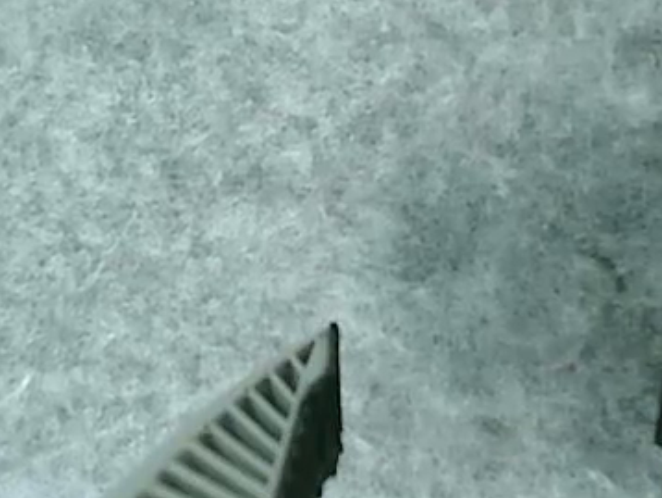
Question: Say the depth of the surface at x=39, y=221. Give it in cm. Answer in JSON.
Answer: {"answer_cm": 13.8}

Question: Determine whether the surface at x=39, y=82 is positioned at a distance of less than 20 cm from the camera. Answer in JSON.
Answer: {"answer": true}

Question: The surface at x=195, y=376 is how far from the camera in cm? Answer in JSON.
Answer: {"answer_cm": 13.9}

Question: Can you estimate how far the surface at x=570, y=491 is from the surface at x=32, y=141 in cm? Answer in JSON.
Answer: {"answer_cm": 10.1}

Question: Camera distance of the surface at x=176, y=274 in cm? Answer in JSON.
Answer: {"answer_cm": 13.6}

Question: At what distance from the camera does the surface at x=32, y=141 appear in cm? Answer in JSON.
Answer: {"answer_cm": 13.6}

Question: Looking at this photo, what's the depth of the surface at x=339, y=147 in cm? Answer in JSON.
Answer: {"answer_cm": 12.9}

